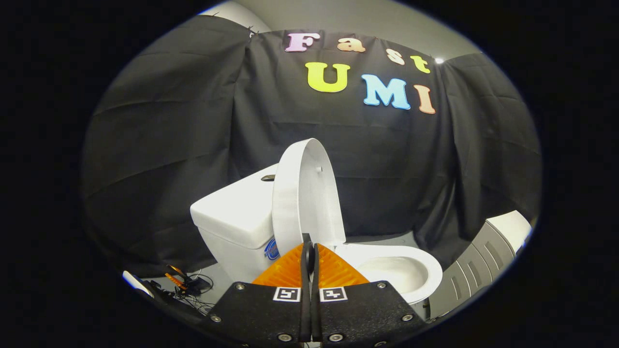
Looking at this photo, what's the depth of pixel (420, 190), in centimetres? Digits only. 109.8
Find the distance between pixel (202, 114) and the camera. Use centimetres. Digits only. 68.6
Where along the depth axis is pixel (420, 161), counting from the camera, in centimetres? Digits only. 102.4
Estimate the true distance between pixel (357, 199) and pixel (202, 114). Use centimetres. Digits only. 127.0
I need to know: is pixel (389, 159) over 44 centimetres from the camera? yes
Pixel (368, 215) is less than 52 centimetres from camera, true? no
